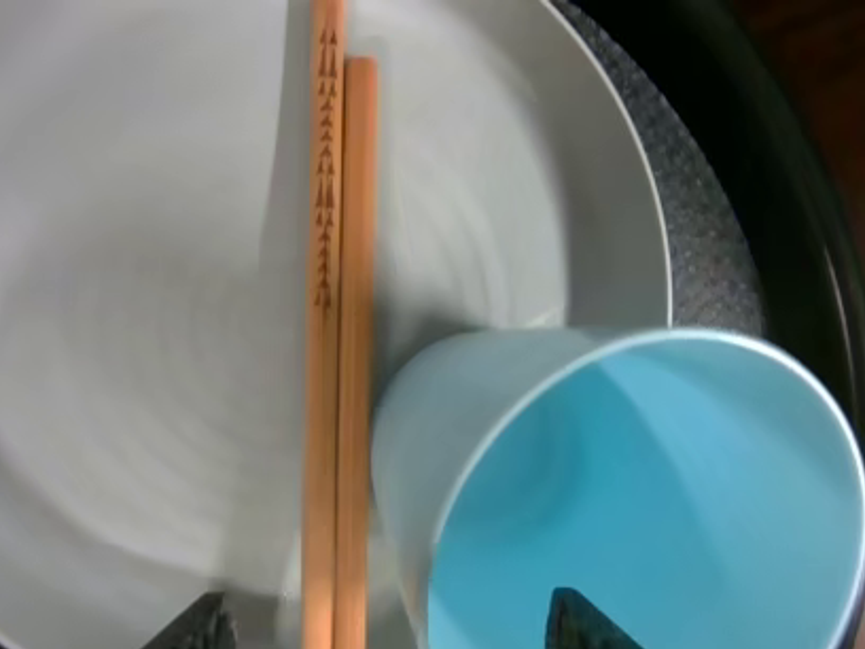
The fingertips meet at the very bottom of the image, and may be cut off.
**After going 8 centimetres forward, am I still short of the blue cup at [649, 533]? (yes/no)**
no

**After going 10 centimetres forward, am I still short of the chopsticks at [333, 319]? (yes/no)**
no

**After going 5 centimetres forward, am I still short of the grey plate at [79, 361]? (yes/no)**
yes

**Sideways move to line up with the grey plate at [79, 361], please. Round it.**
left 7 centimetres

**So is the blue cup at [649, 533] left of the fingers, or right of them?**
right

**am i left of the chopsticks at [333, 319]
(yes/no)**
no

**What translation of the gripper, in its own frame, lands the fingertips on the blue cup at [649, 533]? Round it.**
right 6 centimetres, down 2 centimetres, forward 5 centimetres

